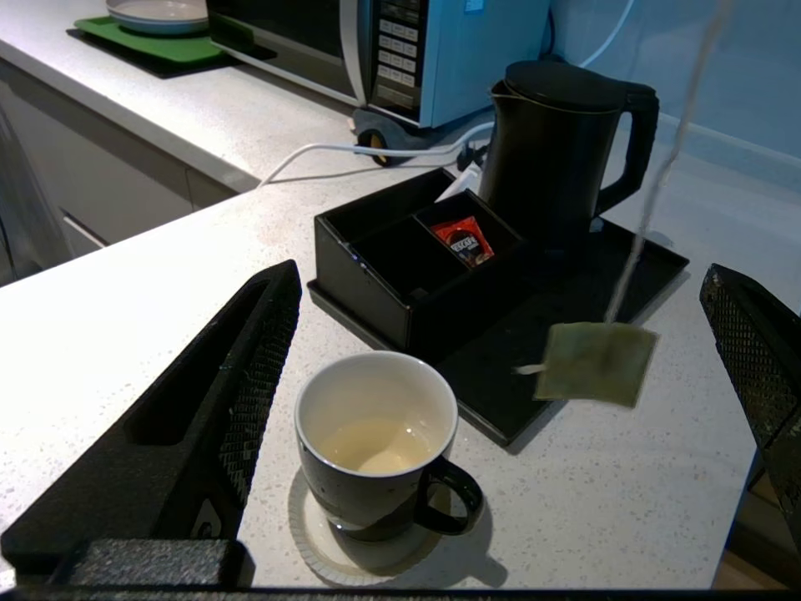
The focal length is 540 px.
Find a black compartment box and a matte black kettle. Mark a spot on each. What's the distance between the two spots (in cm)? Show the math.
Black compartment box: at (425, 299), depth: about 43.5 cm
Matte black kettle: at (562, 105), depth: about 46.7 cm
Difference across the image: about 20.5 cm
Depth difference = 46.7 - 43.5 = 3.2 cm
Total distance = sqrt(difference across the image^2 + depth difference^2) = sqrt(20.5^2 + 3.2^2) = 20.7 cm
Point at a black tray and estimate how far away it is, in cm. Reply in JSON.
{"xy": [500, 406], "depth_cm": 43.8}
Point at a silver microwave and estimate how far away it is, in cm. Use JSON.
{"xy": [407, 57], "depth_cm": 71.7}
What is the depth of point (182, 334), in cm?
46.4
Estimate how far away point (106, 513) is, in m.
0.068
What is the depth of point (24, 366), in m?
0.416
